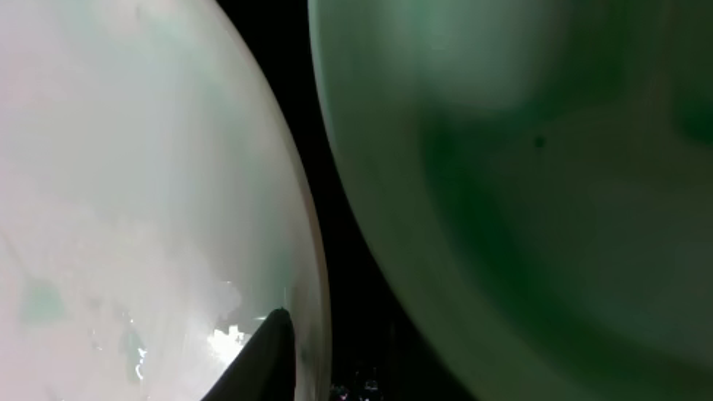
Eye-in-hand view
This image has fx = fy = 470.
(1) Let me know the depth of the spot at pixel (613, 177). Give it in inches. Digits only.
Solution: 3.3
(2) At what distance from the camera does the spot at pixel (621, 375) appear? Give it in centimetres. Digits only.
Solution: 8.9
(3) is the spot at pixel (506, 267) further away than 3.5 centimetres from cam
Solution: yep
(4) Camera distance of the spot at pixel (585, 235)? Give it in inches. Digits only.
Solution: 3.4
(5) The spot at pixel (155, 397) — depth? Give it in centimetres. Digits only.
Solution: 11.0
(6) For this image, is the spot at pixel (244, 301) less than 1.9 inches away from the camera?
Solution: nope
